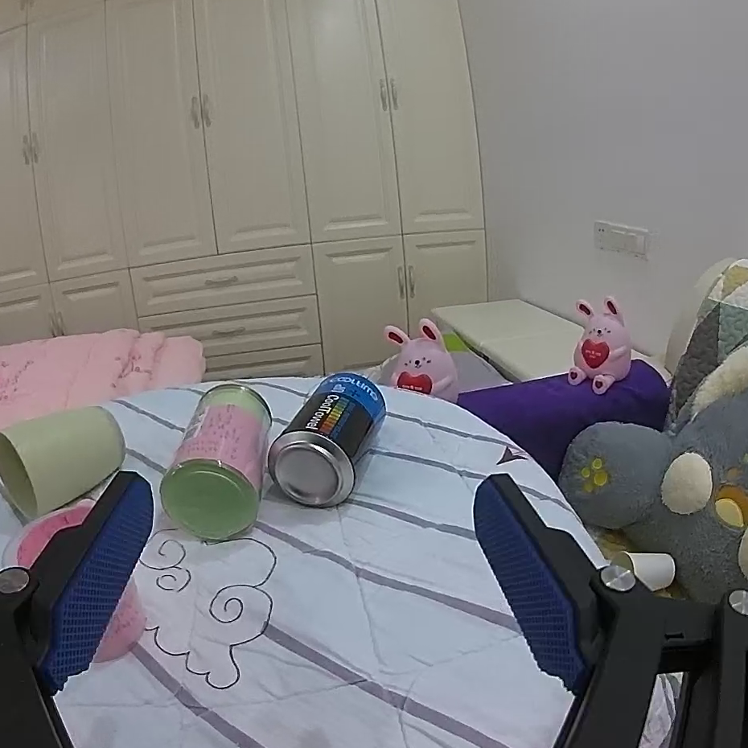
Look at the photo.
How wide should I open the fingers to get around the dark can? 5.5 cm or so.
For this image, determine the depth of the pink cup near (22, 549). Looks like 21.5 cm.
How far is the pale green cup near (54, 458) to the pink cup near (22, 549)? They're about 13.9 cm apart.
